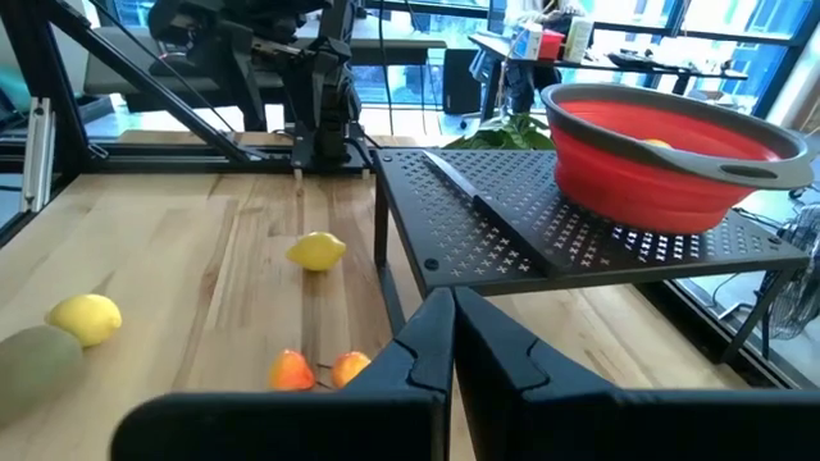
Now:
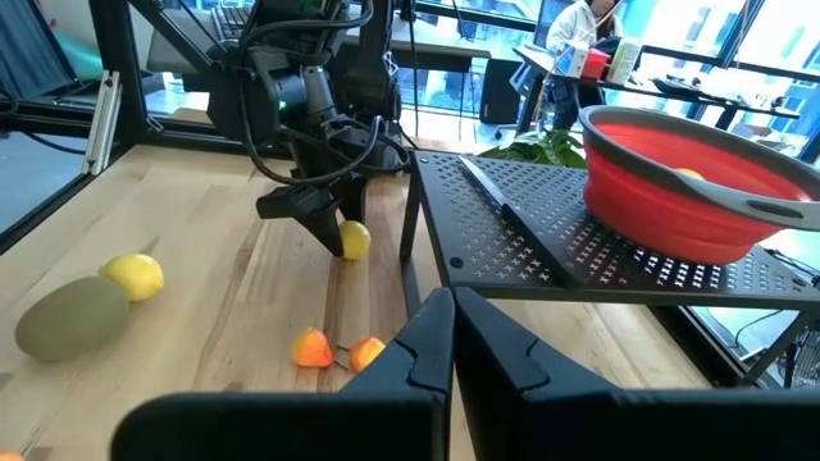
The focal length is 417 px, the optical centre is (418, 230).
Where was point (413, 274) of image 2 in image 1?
[391, 280]
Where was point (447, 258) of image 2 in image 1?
[421, 260]
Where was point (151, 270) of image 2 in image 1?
[105, 310]
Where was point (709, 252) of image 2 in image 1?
[686, 222]
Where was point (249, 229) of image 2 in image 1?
[212, 252]
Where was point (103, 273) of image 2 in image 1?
[49, 320]
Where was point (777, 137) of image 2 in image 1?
[728, 99]
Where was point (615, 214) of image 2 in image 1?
[589, 193]
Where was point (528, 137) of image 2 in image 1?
[492, 124]
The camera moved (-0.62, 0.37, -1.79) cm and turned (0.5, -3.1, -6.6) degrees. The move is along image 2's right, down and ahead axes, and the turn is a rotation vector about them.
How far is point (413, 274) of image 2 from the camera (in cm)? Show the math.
Match in image 1: (391, 280)
Lens distortion: small
With the camera's turn undone = (391, 280) rotated by (-0.5, 3.1, 6.6) degrees = (408, 281)
Disparity in y = 281 - 274 = 7 px, too small to triangulate
Depth by eye ≈ 48.7 cm
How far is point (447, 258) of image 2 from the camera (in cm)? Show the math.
Match in image 1: (421, 260)
Lens distortion: small
With the camera's turn undone = (421, 260) rotated by (-0.5, 3.1, 6.6) degrees = (440, 265)
Disparity in x = 440 - 447 = -7 px, too small to triangulate
Depth by eye ≈ 29.3 cm
